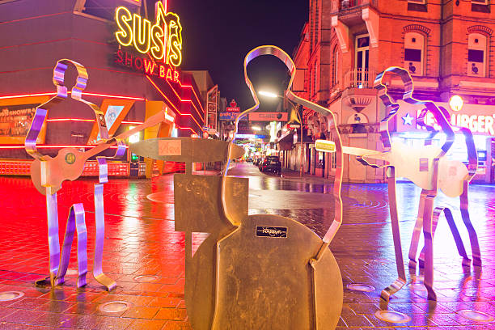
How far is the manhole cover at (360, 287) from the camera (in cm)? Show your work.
Opposite edges: (346, 286), (375, 289)
Physical span ≈ 33.0 cm
Apparent span = √((375 - 346)² + (289 - 286)²) = 29 px
Focal length ≈ 320 px
Depth = focal length × physical span / apparent span = 320 × 33.0 / 29 = 364.1 cm
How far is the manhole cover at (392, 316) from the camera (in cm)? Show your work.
Opposite edges: (374, 314), (410, 319)
Physical span ≈ 33.6 cm
Apparent span = √((410 - 374)² + (319 - 314)²) = 36 px
Depth = focal length × physical span / apparent span = 320 × 33.6 / 36 = 298.7 cm
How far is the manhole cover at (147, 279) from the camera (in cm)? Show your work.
Opposite edges: (134, 278), (158, 278)
Physical span ≈ 29.1 cm
Apparent span = 158 - 134 = 24 px
Depth = focal length × physical span / apparent span = 320 × 29.1 / 24 = 388.0 cm
